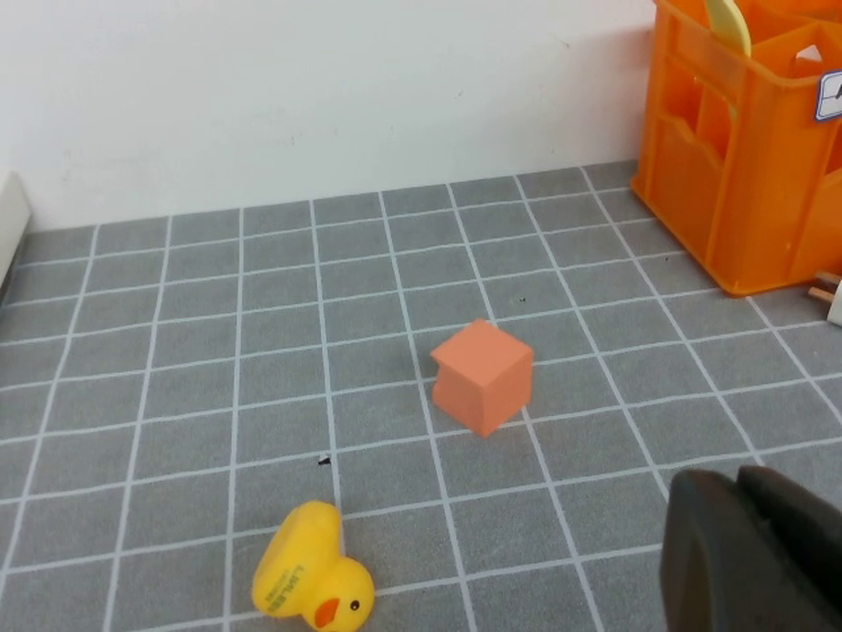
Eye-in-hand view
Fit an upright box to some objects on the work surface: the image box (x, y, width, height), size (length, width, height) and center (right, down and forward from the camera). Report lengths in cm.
orange cube: [432, 320, 102, 117], [3.7, 3.7, 3.9], [3.0, 3.4, 39.6] cm

